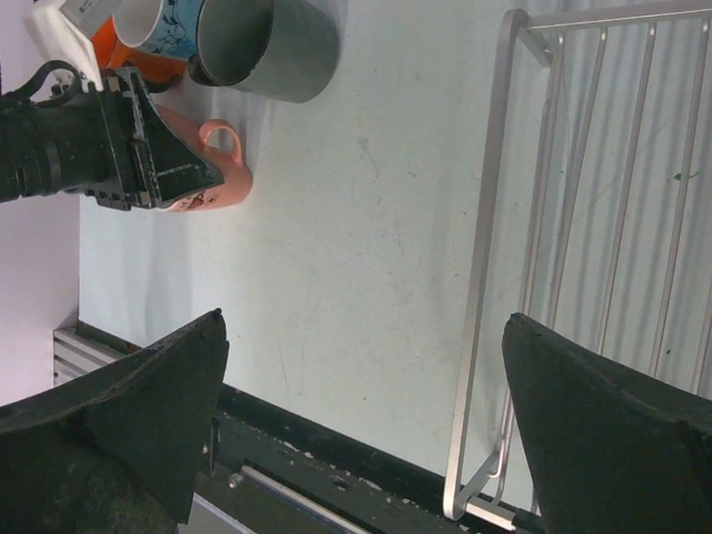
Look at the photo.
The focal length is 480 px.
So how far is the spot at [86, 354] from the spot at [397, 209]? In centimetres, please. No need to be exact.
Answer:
57
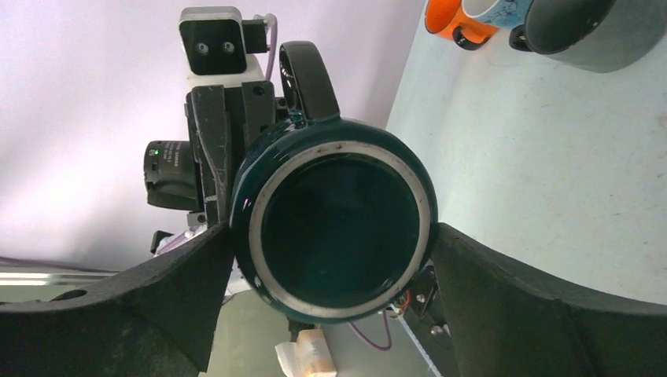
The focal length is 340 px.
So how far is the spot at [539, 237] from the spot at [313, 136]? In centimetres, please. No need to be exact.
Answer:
39
